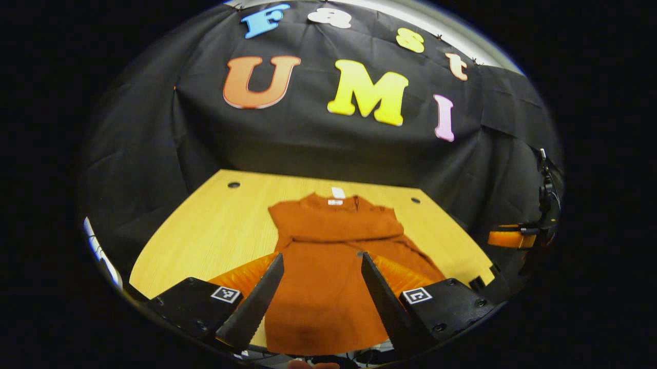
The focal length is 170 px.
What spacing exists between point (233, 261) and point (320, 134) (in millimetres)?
560

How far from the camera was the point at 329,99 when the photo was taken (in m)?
0.541

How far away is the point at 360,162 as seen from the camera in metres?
0.702

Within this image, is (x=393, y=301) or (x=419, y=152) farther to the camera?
(x=419, y=152)

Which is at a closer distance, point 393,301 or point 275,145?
point 393,301

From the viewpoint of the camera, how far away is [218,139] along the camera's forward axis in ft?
1.851

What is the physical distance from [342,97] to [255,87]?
336mm

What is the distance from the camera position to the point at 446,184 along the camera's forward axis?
0.803 metres

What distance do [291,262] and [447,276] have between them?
41.4 cm

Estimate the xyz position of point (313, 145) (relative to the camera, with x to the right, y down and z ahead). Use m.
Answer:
(-0.056, -0.184, 0.629)

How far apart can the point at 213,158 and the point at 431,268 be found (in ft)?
3.139

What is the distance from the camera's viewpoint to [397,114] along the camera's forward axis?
59.9 centimetres

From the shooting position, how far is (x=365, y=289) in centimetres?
26.2

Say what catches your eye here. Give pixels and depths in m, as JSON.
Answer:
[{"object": "orange dress", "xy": [341, 233], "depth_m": 0.400}, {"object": "rust-orange garment", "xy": [328, 266], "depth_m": 0.310}, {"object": "wooden table", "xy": [215, 226], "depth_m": 0.362}]

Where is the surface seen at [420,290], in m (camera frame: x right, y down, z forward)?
(0.053, 0.067, 0.064)

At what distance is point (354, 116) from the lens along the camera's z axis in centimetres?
58.9

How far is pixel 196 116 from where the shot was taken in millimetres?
486

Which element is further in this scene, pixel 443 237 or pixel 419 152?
pixel 419 152
